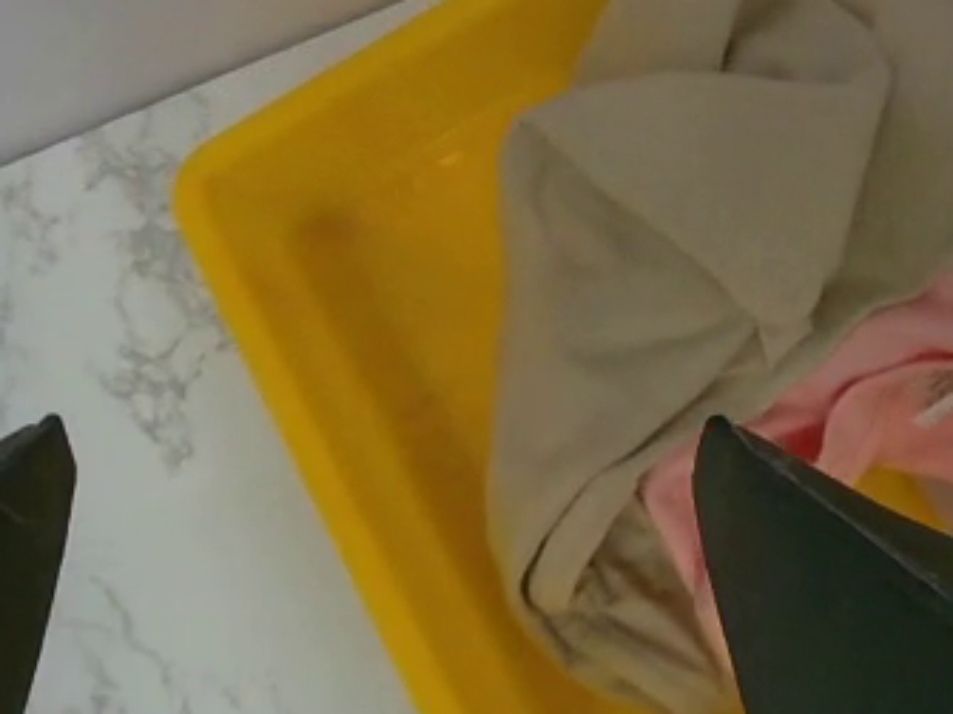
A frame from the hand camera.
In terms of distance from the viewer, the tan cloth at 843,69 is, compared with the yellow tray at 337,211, closer.
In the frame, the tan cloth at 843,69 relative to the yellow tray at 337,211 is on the right.
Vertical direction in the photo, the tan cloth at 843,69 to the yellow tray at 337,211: down.
